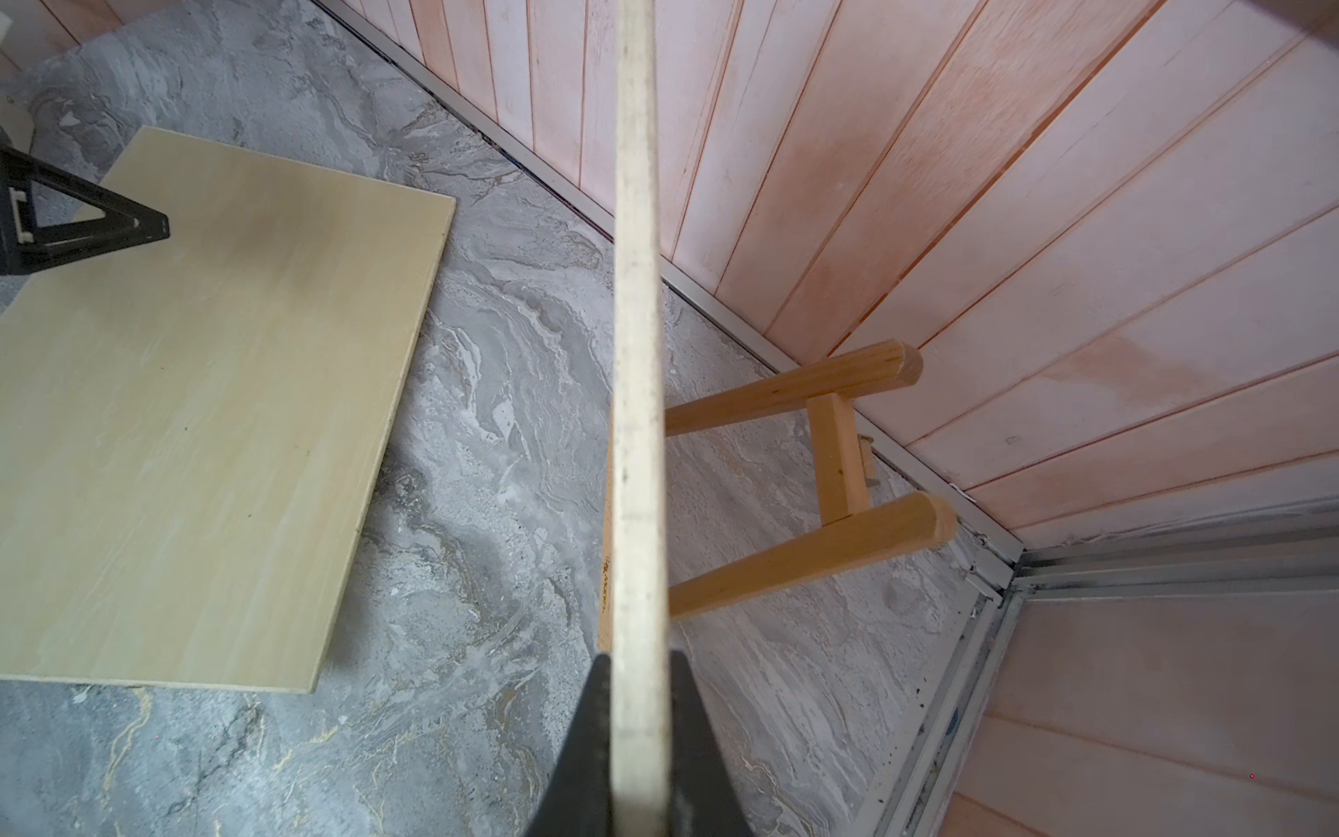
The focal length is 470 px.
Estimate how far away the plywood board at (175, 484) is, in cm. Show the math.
Real size ~ 44.7 cm
Endpoints: (130, 683), (252, 153)
Size in pixels = sqrt((252 - 130)**2 + (683 - 153)**2) = 544 px
Distance = focal length * real size / size in pixels = 470 * 44.7 / 544 = 38.6 cm
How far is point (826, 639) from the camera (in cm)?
40.3
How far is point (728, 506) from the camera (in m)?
0.436
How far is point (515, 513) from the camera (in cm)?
41.6
